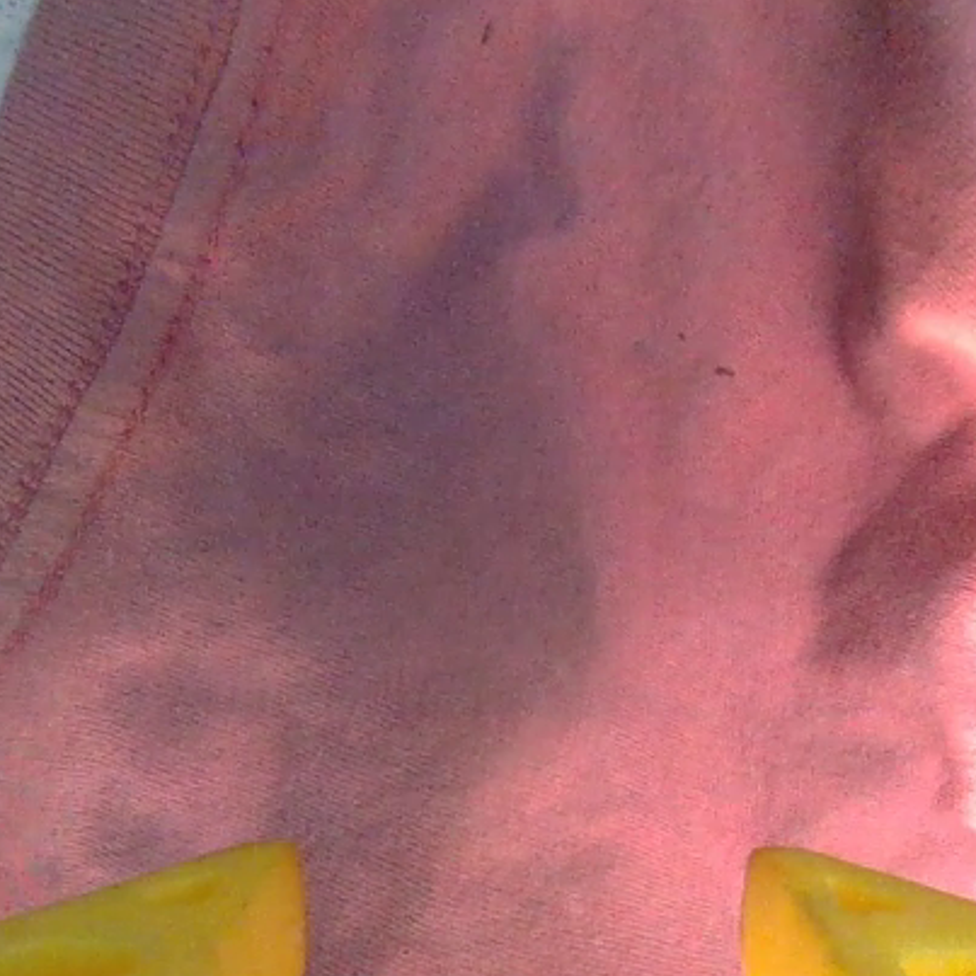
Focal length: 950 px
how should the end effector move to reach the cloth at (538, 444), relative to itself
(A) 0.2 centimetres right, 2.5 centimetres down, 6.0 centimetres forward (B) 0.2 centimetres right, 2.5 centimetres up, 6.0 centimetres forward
B
